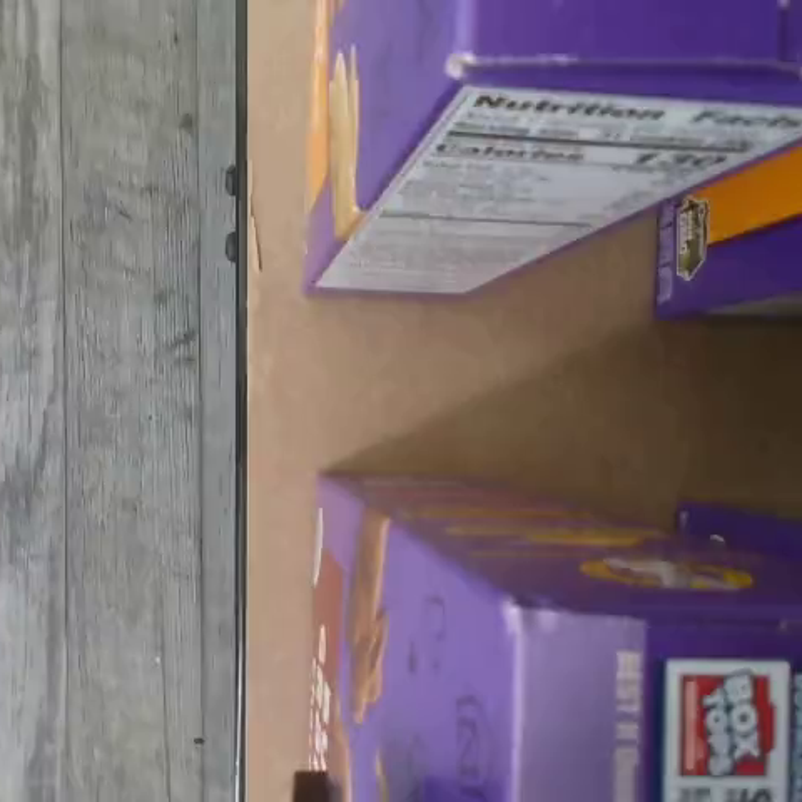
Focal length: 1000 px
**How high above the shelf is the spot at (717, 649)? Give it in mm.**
It's 201 millimetres up.

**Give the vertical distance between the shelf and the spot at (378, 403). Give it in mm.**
Its height is 0 millimetres.

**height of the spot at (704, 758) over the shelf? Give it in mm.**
Its height is 202 millimetres.

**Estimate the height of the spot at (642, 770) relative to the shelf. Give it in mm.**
It's 202 millimetres up.

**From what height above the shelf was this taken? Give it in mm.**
The camera is at 295 millimetres.

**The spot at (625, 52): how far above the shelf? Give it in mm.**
It's 201 millimetres up.

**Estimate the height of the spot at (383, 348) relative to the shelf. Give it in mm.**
Its height is 0 millimetres.

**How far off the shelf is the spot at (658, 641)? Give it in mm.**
Its height is 201 millimetres.

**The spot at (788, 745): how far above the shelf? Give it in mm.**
Its height is 201 millimetres.

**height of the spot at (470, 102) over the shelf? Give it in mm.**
It's 191 millimetres up.

